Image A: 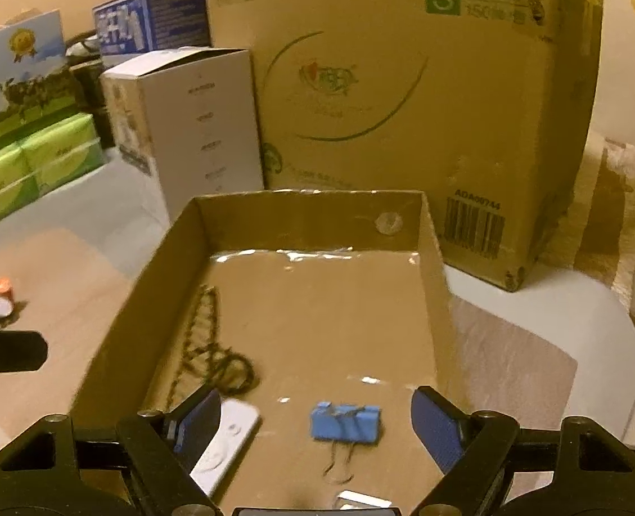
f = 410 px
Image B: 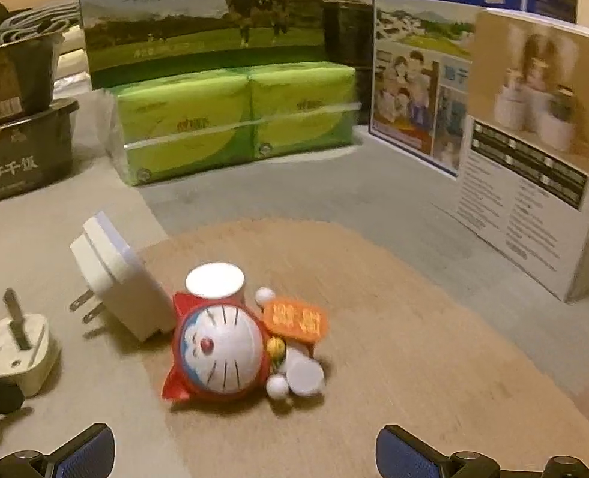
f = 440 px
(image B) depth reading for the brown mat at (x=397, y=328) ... 24.8 cm
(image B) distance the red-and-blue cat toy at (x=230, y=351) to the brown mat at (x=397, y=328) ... 10.9 cm
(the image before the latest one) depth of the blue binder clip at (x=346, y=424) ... 23.7 cm
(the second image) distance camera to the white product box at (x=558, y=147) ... 25.7 cm
